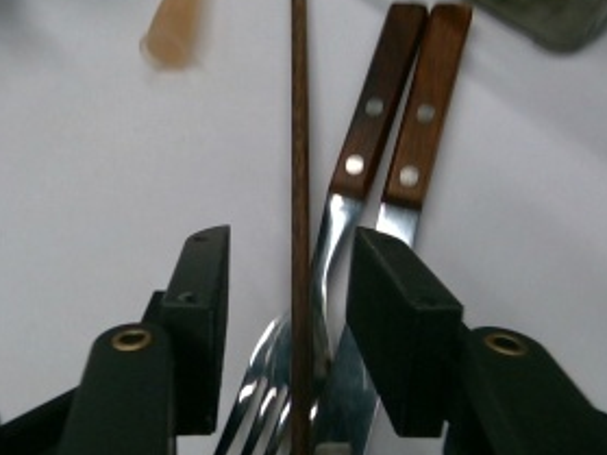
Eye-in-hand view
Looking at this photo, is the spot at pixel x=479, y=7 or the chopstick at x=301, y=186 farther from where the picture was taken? The spot at pixel x=479, y=7
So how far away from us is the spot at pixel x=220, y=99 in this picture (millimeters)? 195 millimeters
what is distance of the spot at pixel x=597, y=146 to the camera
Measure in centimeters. 17 centimeters
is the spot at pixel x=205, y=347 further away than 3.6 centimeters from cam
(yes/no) Yes
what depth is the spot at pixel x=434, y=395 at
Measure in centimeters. 8 centimeters
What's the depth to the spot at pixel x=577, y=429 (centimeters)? 6 centimeters
